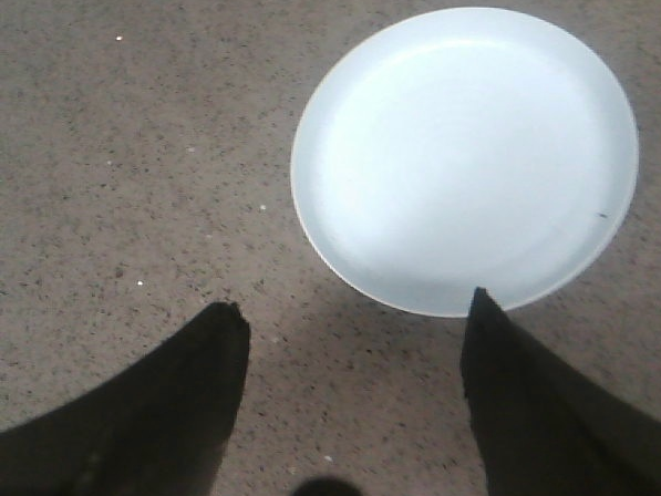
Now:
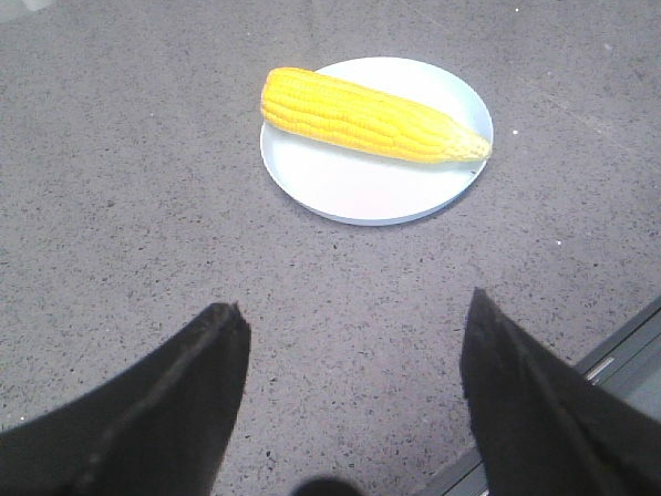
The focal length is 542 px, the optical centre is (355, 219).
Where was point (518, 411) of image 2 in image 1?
on the gripper
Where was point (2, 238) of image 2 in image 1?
[6, 327]
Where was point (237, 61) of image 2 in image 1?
[246, 20]
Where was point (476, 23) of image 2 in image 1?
out of view
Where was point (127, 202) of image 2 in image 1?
[138, 269]
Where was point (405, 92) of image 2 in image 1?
[489, 63]
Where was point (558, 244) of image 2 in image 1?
out of view
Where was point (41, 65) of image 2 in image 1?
[6, 50]
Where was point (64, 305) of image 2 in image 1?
hidden
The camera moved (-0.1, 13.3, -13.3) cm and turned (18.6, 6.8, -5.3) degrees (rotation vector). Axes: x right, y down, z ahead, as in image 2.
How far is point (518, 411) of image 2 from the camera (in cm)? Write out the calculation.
Match in image 1: it moves with the camera, so can't triangulate
Depth by eye ≈ 9.1 cm
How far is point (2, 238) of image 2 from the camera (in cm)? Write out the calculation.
Match in image 1: (6, 327)
Lens distortion: small
Without the rotation = (6, 327) rotated by (-18.6, -6.8, 5.3) degrees = (-167, 506)
Shift in y = 506 - 238 = 268 px
Pixels from centre = 506 - 219 = 287 px
Depth = (focal length * move down - pixels from centre * move ahead) / shift = (542 * 13.3 - 287 * (-13.3)) / 268 = (7208.6 - (-3817.1)) / 268 = 11025.7 / 268 = 41.1 cm
